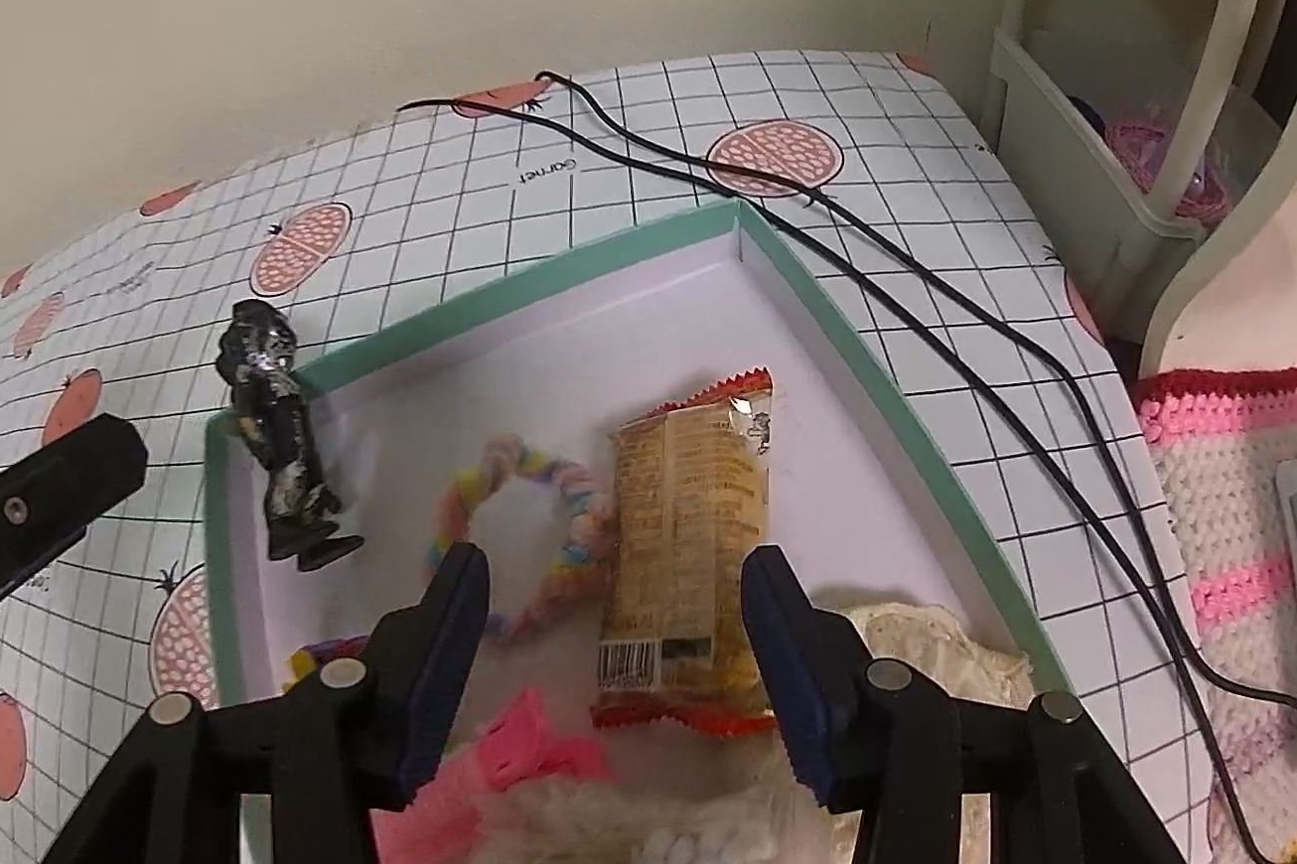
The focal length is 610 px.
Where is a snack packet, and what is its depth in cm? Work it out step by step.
Location: (688, 531)
Opposite edges: (615, 542), (757, 544)
Size in the image = √((757 − 615)² + (544 − 542)²) = 142 px
Actual size ≈ 3.8 cm
Depth = focal length × actual size ÷ size in the image = 610 × 3.8 ÷ 142 = 16.3 cm
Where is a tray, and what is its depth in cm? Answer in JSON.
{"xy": [807, 293], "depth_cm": 19.8}
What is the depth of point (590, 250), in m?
0.218
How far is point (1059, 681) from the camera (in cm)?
11.5
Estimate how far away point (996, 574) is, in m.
0.138
